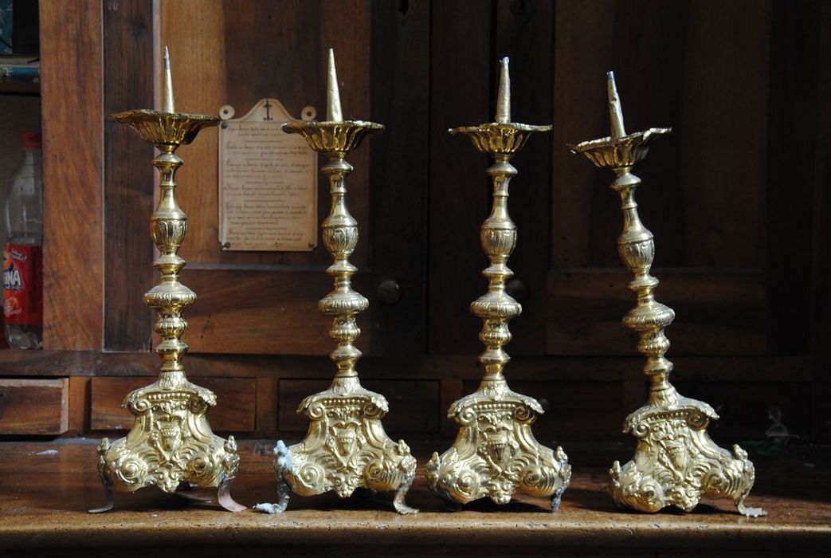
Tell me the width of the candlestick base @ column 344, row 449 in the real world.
0.15 meters
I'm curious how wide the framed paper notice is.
0.13 meters
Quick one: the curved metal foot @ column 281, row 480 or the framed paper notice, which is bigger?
The framed paper notice
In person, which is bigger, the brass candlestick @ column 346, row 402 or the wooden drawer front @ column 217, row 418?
The brass candlestick
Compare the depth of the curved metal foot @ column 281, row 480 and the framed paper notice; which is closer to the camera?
The curved metal foot
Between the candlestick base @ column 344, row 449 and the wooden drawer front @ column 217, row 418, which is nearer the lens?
The candlestick base
